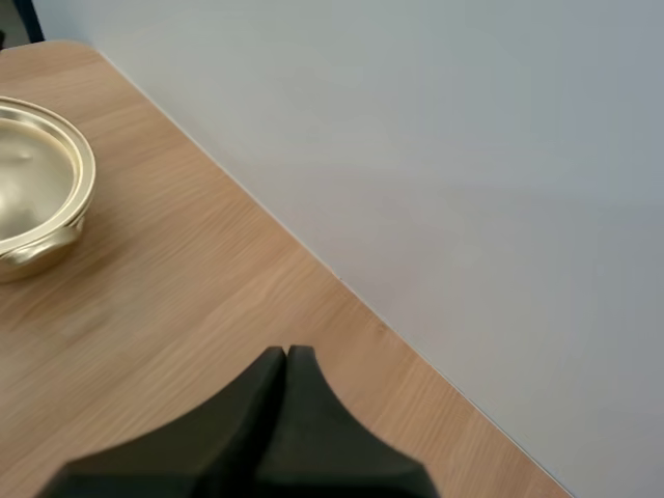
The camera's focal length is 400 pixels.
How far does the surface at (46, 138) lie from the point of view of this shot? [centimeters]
35.7 centimeters
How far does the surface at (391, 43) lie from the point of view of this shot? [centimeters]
26.6 centimeters
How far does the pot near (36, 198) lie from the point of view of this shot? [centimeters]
32.5 centimeters
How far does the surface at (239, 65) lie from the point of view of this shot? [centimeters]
37.1 centimeters
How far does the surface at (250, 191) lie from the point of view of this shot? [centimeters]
48.2 centimeters
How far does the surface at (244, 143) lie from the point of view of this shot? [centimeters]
43.6 centimeters
